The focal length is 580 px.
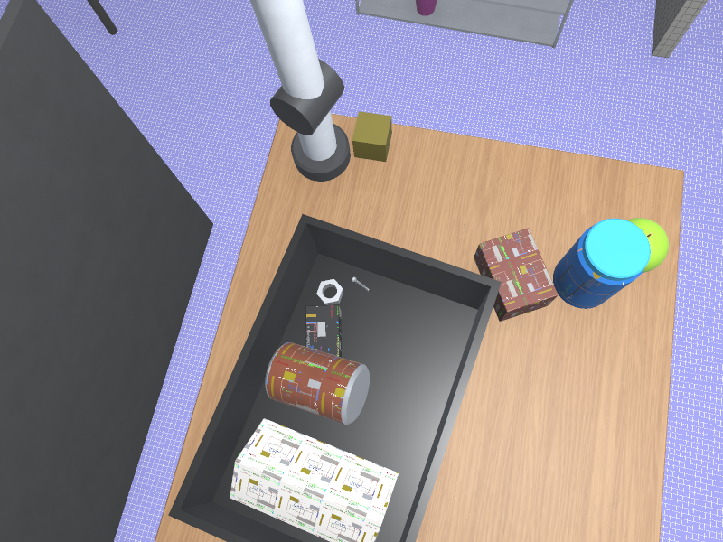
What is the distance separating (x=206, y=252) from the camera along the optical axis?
5.240 ft

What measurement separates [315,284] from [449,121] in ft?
3.31

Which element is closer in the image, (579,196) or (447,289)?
(447,289)

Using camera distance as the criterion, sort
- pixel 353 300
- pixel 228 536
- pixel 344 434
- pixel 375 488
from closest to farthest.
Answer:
pixel 228 536 < pixel 375 488 < pixel 344 434 < pixel 353 300

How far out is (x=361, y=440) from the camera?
76.2 centimetres

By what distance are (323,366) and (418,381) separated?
16.0cm

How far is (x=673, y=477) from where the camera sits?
4.463ft

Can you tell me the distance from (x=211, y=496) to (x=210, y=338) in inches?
32.18

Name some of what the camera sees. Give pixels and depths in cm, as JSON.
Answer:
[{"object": "can", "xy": [317, 382], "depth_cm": 67.4}, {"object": "cube", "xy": [372, 136], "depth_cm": 84.4}, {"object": "box", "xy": [312, 484], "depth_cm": 66.2}]

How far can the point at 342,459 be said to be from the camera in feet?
2.30

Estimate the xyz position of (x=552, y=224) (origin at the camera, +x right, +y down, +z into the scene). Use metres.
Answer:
(0.276, -0.067, 0.840)

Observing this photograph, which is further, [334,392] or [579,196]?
[579,196]

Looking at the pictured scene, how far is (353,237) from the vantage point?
2.372ft

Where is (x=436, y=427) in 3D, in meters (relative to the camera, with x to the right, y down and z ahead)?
(0.098, 0.205, 0.762)

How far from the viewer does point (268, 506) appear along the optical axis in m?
0.69

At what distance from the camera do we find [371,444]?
2.493 ft

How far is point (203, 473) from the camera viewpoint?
67.6 centimetres

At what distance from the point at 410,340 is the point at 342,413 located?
0.17 metres
